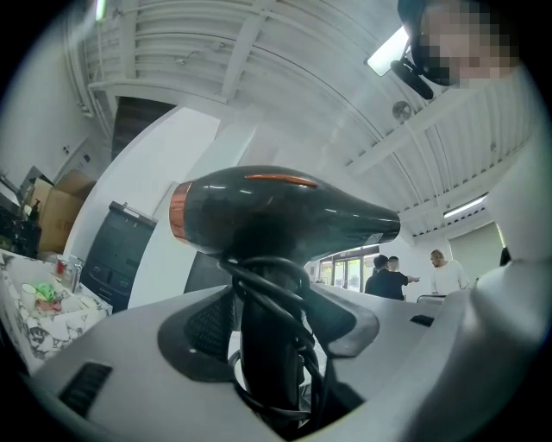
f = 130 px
Input: What is the depth value of the hair dryer located at 284,212 in cm? Reply in plain English.
Output: Approximately 8.9 centimeters.
Input: Do you think the surface at 335,117 or the surface at 303,204 is closer to the camera? Reply in plain English.
Output: the surface at 303,204
Input: What's the spatial distance between the hair dryer located at 284,212 and the surface at 335,117 in cm? Reply in plain English.
Output: Looks like 178.2 centimeters.
